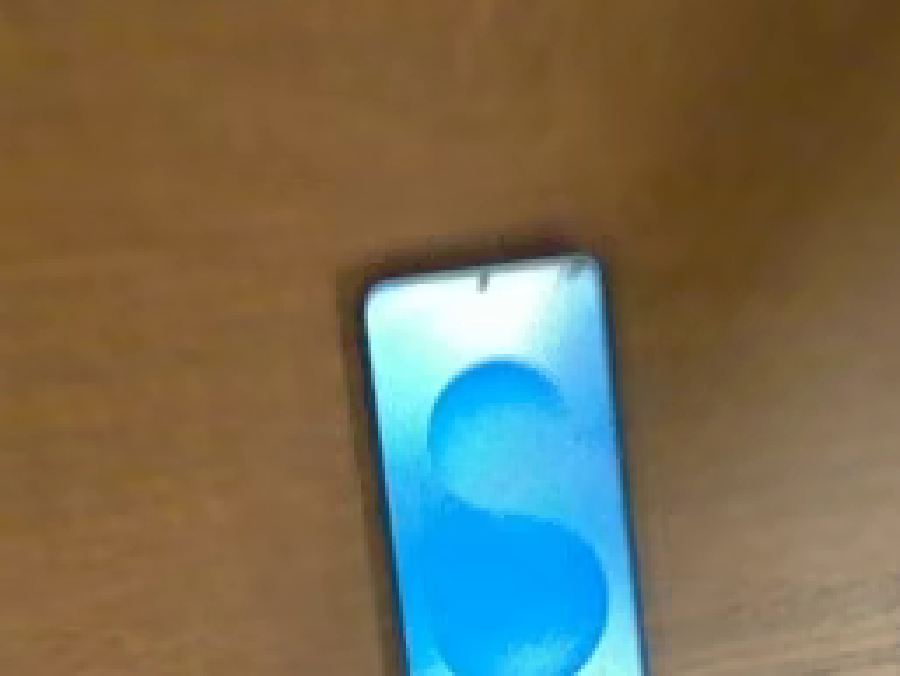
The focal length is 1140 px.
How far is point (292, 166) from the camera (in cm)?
33.4
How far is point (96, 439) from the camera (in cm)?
32.2
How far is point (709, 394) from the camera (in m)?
0.36
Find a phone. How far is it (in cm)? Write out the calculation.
Pixel: (485, 334)
Edges: (389, 541), (629, 514)
Apparent span = √((629 - 389)² + (541 - 514)²) = 242 px
True span ≈ 7.4 cm
Distance = focal length × true span / apparent span = 1140 × 7.4 / 242 = 34.9 cm
